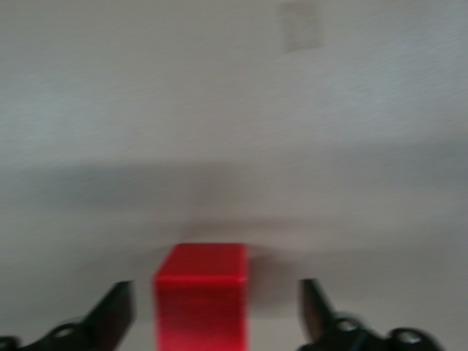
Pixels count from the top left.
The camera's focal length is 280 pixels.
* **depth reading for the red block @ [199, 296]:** 15 centimeters.
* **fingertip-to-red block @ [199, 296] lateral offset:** Left 1 centimeter.
